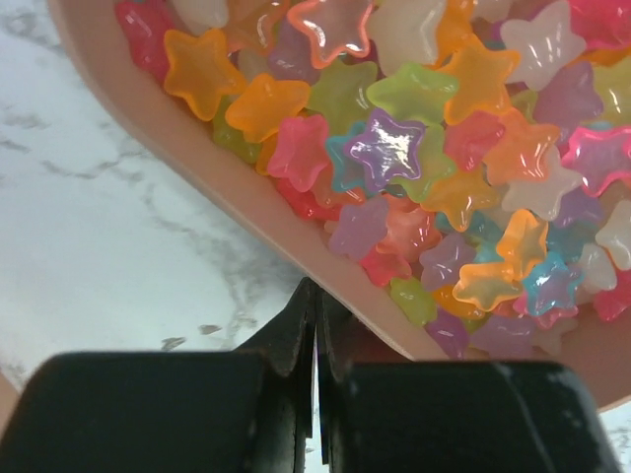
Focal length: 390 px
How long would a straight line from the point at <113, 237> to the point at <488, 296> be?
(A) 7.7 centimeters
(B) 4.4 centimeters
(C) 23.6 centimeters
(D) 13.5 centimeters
(D) 13.5 centimeters

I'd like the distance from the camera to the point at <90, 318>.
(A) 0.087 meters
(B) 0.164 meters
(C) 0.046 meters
(B) 0.164 meters

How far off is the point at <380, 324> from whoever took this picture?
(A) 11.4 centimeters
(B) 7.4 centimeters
(A) 11.4 centimeters

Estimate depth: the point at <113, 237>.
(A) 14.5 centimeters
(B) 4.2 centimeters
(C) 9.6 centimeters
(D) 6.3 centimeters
(A) 14.5 centimeters

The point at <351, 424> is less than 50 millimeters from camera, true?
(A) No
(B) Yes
(B) Yes

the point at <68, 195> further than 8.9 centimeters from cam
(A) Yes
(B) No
(A) Yes

